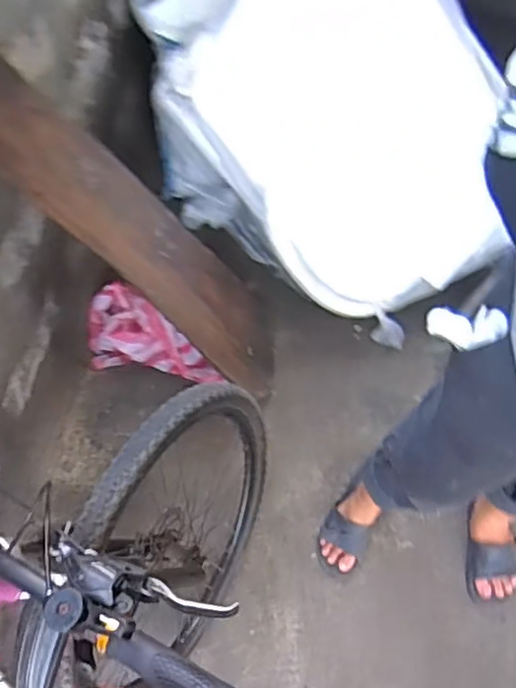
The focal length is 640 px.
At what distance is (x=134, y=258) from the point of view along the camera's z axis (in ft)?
4.402

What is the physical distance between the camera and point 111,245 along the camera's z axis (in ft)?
4.307

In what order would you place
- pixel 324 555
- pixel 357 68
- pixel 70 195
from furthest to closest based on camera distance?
pixel 357 68 → pixel 324 555 → pixel 70 195

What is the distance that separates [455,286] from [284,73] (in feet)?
2.059

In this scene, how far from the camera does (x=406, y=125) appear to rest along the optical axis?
1.599 m

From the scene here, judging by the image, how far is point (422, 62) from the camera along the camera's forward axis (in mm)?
1564

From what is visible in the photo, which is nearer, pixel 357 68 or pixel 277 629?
pixel 277 629

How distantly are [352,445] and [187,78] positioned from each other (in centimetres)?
90.8

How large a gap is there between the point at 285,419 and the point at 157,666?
1089 mm

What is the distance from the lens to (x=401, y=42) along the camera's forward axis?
1.553 meters

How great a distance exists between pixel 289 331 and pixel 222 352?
367 mm

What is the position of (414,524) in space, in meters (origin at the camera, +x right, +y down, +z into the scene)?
(0.362, 0.424, 1.438)

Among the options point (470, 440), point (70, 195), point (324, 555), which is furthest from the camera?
point (324, 555)

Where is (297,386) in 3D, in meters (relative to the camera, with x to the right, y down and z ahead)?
(0.099, 0.117, 1.610)

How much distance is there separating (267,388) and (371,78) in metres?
0.735

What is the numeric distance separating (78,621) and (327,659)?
993 mm

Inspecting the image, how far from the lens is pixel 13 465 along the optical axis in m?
1.403

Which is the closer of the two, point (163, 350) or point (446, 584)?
point (446, 584)

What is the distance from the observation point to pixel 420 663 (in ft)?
4.188

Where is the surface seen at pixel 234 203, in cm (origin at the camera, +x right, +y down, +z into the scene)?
(-6.2, -35.9, 184.7)

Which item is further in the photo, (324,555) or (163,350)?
(163,350)

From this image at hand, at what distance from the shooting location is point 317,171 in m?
1.656

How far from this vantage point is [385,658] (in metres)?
1.294
